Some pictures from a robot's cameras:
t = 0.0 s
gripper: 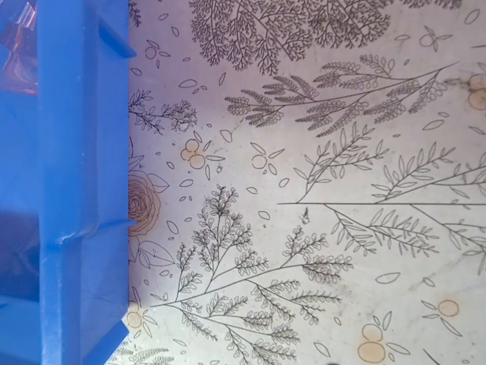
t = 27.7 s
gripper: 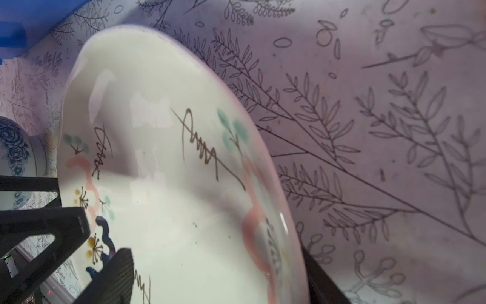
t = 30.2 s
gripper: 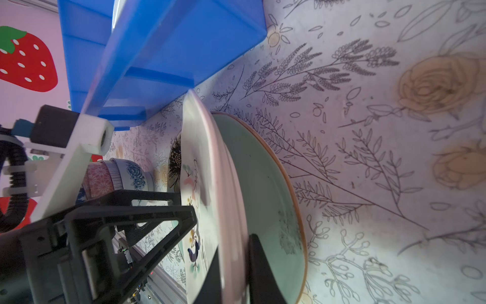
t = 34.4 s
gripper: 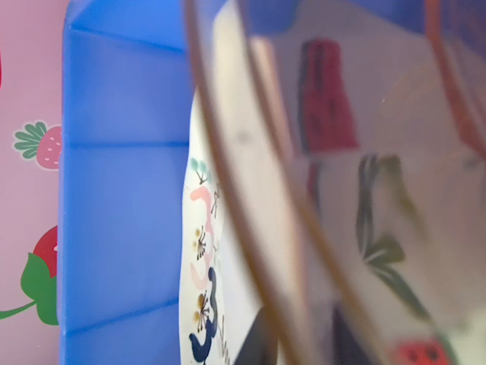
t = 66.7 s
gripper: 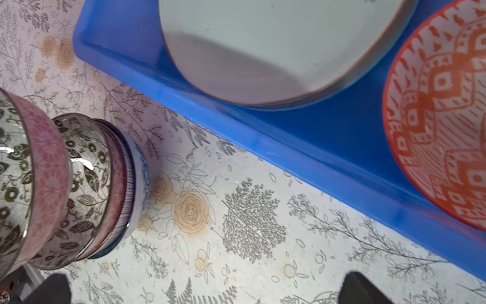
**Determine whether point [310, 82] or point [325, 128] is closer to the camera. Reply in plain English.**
Point [310, 82] is nearer.

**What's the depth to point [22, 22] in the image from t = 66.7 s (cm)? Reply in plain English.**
It's about 42.7 cm away.

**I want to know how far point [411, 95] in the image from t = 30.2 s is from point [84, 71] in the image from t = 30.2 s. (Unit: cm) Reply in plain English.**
My estimate is 45.0 cm.

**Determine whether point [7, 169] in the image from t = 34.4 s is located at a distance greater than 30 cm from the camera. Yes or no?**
Yes

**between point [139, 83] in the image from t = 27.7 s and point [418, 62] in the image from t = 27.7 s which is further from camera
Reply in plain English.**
That's point [139, 83] in the image from t = 27.7 s.

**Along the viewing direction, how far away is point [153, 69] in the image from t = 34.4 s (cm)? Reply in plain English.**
23.1 cm.

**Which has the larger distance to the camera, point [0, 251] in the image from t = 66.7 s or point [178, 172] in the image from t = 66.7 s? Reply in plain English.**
Point [178, 172] in the image from t = 66.7 s is further.

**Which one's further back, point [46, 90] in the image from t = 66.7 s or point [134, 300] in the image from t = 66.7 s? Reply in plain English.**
That's point [46, 90] in the image from t = 66.7 s.

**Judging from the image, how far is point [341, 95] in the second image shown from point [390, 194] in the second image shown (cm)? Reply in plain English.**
My estimate is 3.7 cm.

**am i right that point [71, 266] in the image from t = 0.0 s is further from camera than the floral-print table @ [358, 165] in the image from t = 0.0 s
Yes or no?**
No

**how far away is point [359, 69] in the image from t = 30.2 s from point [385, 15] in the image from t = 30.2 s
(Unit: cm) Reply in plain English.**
Around 2.7 cm.

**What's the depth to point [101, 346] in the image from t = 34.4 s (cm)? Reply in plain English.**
I'd say 23.1 cm.

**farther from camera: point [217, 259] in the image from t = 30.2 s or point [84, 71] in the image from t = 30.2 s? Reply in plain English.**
It's point [84, 71] in the image from t = 30.2 s.

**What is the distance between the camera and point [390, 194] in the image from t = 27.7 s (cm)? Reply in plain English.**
The depth is 10.1 cm.

